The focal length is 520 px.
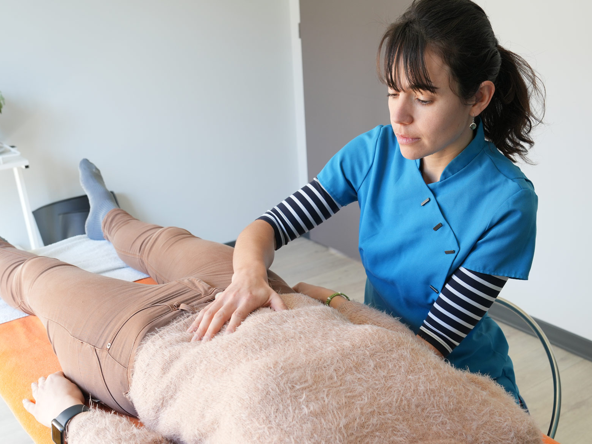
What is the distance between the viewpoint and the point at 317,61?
10.1 feet

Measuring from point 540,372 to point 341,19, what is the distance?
2.02 meters

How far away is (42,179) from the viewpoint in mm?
2714

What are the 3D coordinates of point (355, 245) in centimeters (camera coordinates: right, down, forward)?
(37, 14, 314)

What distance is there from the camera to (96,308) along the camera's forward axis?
122 centimetres

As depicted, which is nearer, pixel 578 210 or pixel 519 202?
pixel 519 202

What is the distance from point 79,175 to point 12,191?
0.32 meters

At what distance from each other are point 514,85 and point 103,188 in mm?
1789

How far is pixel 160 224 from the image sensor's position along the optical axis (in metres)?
3.17

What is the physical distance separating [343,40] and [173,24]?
3.05ft

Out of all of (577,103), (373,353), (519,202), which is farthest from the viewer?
(577,103)

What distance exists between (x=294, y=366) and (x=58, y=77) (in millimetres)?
2381

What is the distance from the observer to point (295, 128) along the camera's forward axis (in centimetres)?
345

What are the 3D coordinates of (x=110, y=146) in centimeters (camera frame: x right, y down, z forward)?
(-100, -41, 285)

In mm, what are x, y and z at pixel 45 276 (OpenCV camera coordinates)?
(-685, 148, 1453)

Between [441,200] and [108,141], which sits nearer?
[441,200]

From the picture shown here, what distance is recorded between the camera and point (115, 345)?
1.10 metres

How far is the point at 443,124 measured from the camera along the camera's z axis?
993 mm

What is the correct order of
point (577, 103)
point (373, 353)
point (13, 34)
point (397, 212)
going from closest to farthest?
point (373, 353) < point (397, 212) < point (577, 103) < point (13, 34)

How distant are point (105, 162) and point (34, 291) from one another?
1.56 m

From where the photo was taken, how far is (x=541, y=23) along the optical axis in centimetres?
199

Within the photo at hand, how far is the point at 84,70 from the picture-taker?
268 centimetres

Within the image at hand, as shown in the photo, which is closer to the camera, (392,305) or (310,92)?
(392,305)
